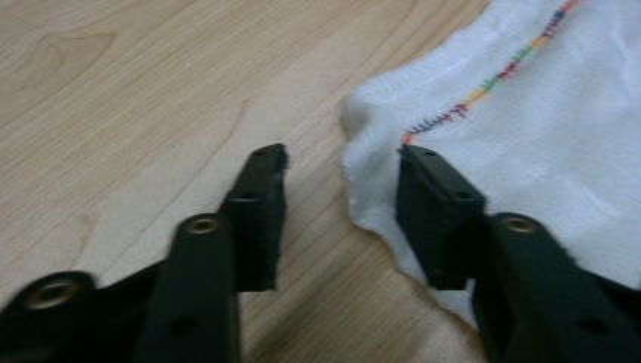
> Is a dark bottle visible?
no
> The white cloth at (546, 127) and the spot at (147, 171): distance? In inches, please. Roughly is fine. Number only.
5
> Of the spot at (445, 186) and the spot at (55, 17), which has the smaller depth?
spot at (445, 186)
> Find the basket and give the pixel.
not in view
